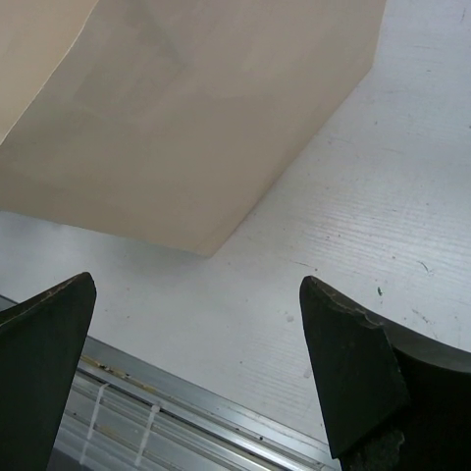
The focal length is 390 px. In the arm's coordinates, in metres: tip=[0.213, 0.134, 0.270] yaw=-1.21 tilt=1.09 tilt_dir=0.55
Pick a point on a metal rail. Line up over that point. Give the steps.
Metal rail: pixel (193, 413)
Going straight down, the gripper lands at: (291, 299)
Offset right in the picture: about -0.107 m
Offset up in the picture: about -0.121 m
Picture right, in the arm's axes = (cos(yaw), sin(yaw)) = (cos(-1.21), sin(-1.21)) = (0.353, -0.936)
Picture up, in the arm's axes = (-sin(yaw), cos(yaw)) = (0.936, 0.353)
Move = offset right * picture right + offset up * picture up = -0.107 * (0.353, -0.936) + (-0.121) * (0.936, 0.353) = (-0.151, 0.057) m
New position = tip + move = (0.213, 0.134) + (-0.151, 0.057) = (0.062, 0.191) m
Length of the move = sqrt((-0.151)^2 + 0.057^2) = 0.161 m
Lined up already (within 0.02 m)? 0.161 >= 0.02, so no
